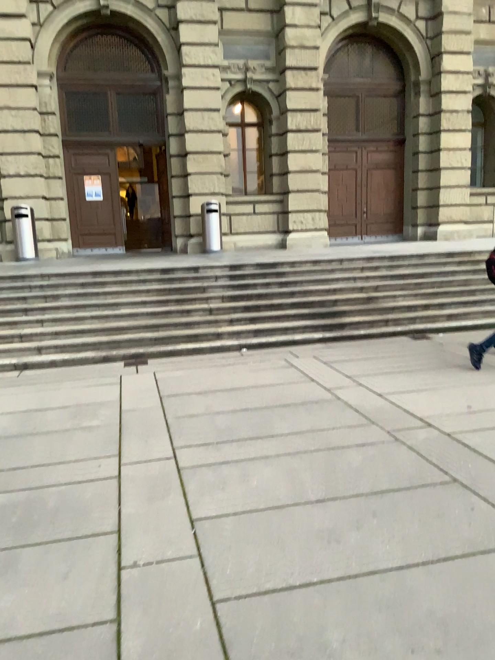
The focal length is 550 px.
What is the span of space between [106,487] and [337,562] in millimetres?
1603

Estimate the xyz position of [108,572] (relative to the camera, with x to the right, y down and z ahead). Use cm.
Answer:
(-65, 118, 259)

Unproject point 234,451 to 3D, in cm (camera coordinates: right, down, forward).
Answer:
(-9, 94, 398)

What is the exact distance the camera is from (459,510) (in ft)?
9.97

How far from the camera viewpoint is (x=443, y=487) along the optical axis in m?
3.31

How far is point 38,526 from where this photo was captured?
3057 millimetres

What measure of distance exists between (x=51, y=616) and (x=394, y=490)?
1.99 meters

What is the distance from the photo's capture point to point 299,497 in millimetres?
3256

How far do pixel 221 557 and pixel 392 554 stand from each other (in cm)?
83

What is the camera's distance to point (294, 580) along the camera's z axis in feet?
8.14

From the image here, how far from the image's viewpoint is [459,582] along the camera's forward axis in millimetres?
2426

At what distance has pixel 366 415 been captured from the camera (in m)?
4.64

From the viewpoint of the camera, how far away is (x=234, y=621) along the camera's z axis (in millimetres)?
2234

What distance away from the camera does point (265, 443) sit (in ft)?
13.5

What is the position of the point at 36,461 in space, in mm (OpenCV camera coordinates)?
(-1526, 1007, 3971)
